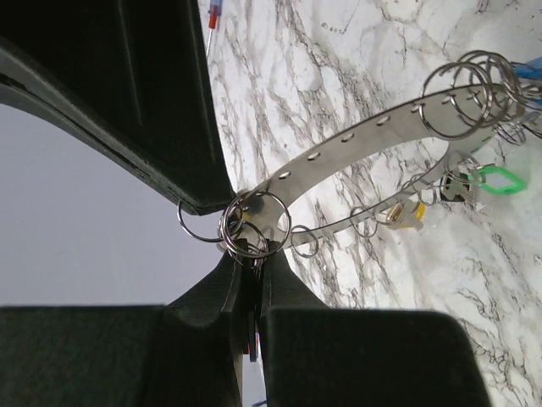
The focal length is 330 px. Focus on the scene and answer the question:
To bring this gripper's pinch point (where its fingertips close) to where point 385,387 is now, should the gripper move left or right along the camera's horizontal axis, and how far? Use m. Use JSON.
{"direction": "right", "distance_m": 0.017}

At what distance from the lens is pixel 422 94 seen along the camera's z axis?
0.29 m

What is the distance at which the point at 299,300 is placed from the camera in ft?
0.27

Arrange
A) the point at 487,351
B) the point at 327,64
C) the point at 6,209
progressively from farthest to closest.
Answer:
the point at 6,209 > the point at 327,64 > the point at 487,351

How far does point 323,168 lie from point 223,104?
1.970 feet

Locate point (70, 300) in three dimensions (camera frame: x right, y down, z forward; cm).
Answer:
(-35.6, 16.3, 57.5)

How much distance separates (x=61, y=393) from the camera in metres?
0.03

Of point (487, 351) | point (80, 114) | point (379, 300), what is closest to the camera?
point (80, 114)

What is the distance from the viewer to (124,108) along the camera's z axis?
10.4 cm

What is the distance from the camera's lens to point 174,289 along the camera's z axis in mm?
662

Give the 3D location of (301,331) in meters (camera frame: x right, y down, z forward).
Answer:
(0.003, 0.012, 0.033)

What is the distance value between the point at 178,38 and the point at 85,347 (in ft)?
0.34

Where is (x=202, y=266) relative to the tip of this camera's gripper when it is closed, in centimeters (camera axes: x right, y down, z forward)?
(-14.3, 10.6, 55.1)

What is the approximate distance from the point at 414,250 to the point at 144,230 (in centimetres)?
52.6

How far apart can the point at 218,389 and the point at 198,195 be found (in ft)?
0.20

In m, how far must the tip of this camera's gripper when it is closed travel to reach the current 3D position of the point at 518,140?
0.21

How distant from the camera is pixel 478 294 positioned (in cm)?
26.8

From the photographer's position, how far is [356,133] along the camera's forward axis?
0.420ft

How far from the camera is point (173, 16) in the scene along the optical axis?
0.11 m

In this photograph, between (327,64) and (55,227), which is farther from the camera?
(55,227)

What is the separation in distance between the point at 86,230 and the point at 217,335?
65.9cm

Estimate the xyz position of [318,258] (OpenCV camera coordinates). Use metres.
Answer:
(0.061, 0.070, 0.458)

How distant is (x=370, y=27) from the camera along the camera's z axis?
0.33 meters

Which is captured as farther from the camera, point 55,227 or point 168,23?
point 55,227

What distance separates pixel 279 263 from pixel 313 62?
1.200ft

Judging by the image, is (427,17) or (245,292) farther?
(427,17)

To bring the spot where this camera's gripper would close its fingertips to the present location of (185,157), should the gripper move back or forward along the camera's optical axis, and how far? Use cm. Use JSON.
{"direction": "back", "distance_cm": 4.0}
